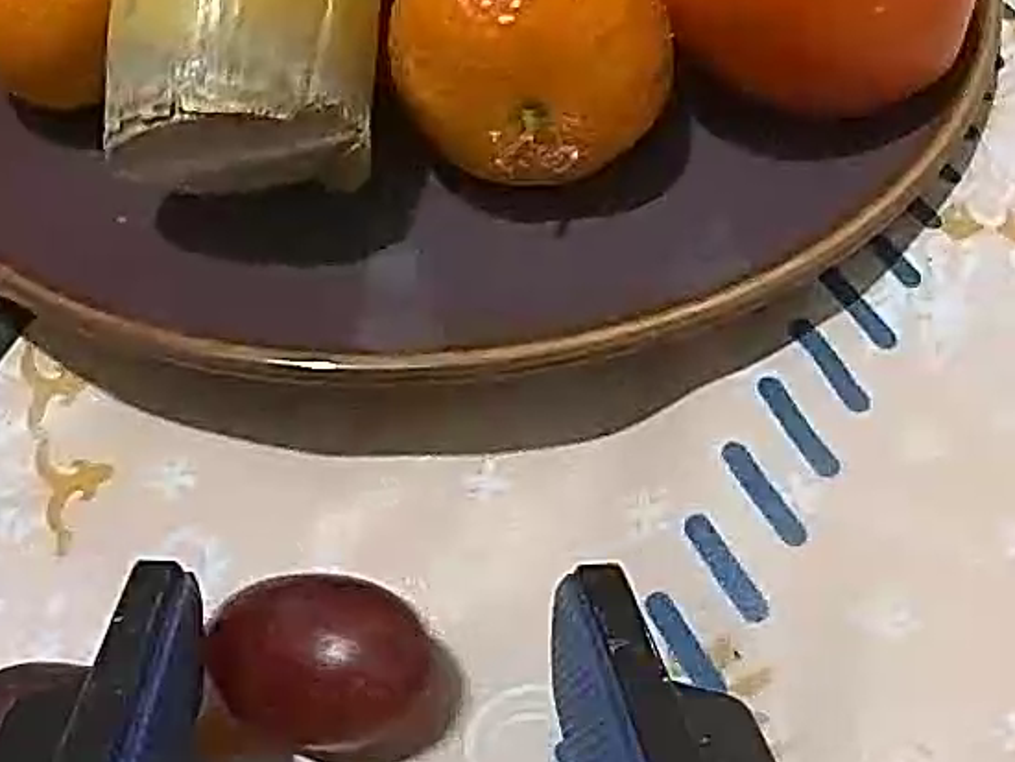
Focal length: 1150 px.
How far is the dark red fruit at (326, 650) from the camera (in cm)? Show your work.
Physical size ≈ 1.9 cm
Opposite edges: (288, 743), (356, 578)
Size in pixels = √((356 - 288)² + (743 - 578)²) = 178 px
Depth = focal length · physical size / size in pixels = 1150 · 1.9 / 178 = 12.3 cm
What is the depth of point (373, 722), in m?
0.115
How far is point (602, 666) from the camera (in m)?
0.097
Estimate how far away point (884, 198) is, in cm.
13.2
